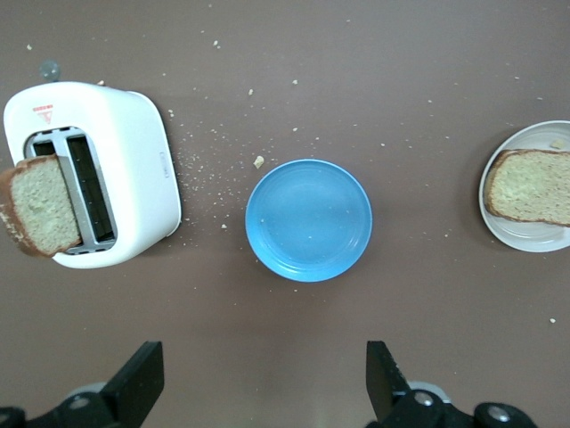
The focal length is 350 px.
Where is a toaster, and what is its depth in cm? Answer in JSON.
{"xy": [103, 131], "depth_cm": 38.9}
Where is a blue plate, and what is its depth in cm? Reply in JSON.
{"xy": [307, 213], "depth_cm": 55.6}
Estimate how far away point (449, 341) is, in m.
0.602
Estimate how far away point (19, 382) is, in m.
0.671
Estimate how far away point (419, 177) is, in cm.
54.0
